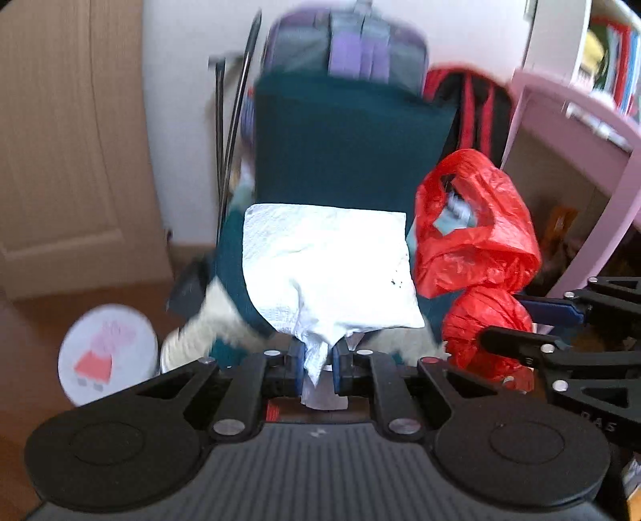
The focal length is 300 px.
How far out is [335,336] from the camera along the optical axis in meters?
0.134

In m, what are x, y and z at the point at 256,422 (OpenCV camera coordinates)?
(-0.014, 0.036, 0.062)

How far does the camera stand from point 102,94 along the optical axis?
0.476m

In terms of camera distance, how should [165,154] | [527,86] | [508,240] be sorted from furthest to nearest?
1. [165,154]
2. [527,86]
3. [508,240]

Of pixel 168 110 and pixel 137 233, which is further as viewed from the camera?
pixel 137 233

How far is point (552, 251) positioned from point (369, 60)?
93.8 centimetres

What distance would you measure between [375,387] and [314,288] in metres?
0.070

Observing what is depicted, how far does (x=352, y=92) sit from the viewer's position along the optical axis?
0.420 metres

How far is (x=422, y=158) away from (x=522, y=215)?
5.94 inches

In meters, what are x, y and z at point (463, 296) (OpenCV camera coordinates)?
(0.096, 0.018, 0.181)

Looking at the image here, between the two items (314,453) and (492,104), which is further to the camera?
(492,104)

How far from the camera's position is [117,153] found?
1.949 feet

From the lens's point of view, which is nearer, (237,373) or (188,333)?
(237,373)

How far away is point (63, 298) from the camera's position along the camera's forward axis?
78.7cm

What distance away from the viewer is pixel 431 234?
0.660ft

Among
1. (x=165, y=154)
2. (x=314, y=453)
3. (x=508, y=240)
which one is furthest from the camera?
(x=165, y=154)

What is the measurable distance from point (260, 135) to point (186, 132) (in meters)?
0.551

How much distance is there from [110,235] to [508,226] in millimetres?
944

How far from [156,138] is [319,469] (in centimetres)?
87.5

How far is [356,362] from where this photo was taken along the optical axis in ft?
0.366

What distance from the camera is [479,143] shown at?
0.626 m

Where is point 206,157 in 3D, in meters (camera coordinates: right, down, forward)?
(-0.305, -0.306, 0.752)

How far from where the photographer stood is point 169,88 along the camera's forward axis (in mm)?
599
